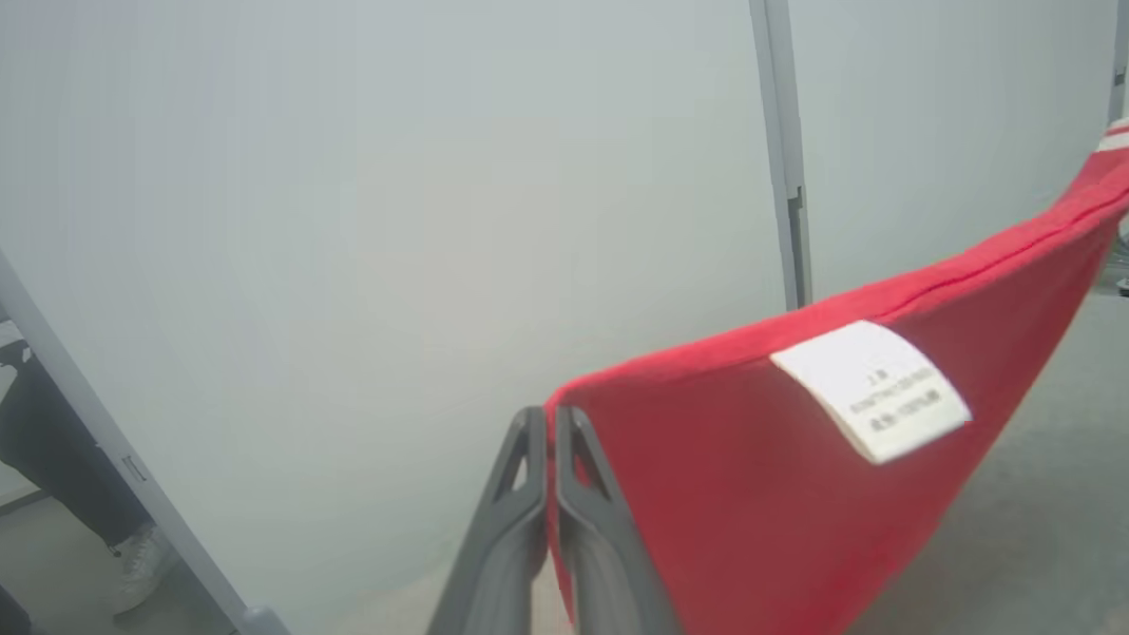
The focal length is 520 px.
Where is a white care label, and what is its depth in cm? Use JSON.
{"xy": [894, 405], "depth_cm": 9.6}
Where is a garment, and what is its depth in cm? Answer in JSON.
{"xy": [45, 447], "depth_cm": 116.1}
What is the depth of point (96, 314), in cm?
53.0
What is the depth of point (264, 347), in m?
0.609
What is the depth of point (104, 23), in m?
0.443
